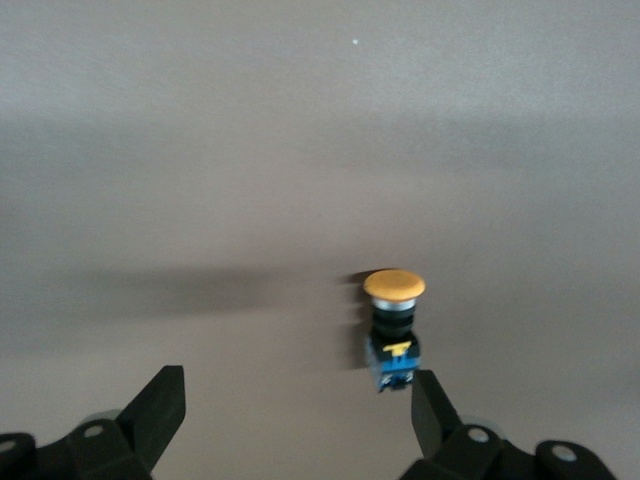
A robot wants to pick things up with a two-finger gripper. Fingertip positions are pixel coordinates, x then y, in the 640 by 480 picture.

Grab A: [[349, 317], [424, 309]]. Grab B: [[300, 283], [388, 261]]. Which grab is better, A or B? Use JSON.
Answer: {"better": "A", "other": "slips"}

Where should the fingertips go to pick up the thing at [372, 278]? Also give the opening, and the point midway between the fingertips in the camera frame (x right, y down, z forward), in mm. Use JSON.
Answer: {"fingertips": [[352, 330], [421, 318]], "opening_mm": 50, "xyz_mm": [45, 57, 275]}

